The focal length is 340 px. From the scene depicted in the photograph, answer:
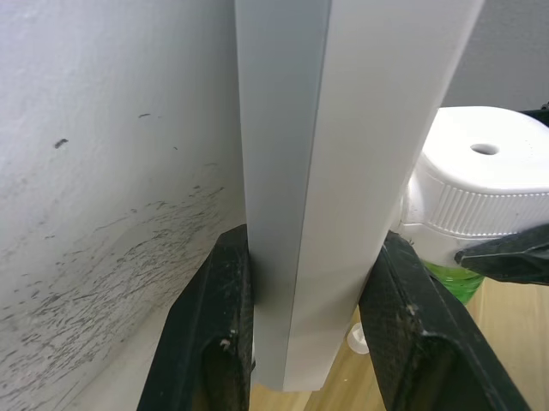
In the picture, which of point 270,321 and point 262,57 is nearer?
point 262,57

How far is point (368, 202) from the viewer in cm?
6.0

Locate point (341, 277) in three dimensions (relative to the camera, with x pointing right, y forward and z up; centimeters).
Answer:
(1.5, 7.3, -1.6)

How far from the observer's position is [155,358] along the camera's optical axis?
5.9 cm

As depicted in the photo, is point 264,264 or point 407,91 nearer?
point 407,91

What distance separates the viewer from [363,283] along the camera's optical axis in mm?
75

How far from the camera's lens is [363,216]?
0.203 feet

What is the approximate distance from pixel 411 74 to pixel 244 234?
48 mm

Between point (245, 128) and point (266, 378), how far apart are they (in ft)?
0.31

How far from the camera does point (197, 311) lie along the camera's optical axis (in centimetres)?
6.2

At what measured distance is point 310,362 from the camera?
0.348 feet

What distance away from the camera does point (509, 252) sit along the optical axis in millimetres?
90

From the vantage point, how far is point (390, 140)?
0.05 metres

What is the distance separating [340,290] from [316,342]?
28 millimetres

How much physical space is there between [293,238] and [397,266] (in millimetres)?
22

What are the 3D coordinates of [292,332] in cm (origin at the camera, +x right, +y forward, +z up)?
(0.5, 9.0, -3.4)

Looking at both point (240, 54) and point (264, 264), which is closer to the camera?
point (240, 54)
